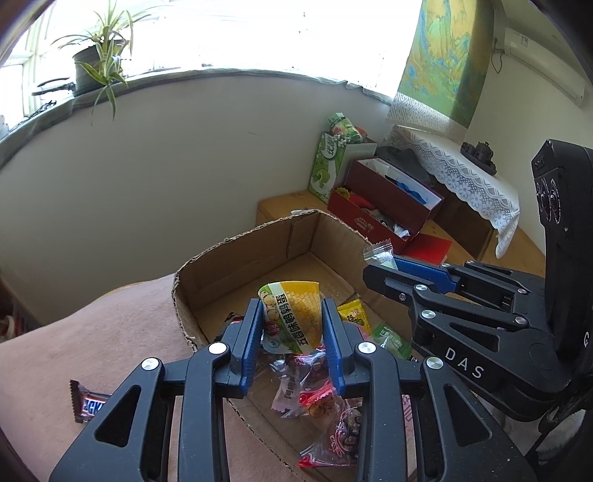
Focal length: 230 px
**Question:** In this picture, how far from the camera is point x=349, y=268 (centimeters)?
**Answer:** 23.4

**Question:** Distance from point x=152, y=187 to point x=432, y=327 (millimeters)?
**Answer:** 610

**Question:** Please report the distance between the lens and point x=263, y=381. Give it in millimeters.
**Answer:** 160

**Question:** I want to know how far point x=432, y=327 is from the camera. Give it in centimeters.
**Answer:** 7.7

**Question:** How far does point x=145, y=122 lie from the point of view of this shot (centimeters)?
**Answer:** 37.2

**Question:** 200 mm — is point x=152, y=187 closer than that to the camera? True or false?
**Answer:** False

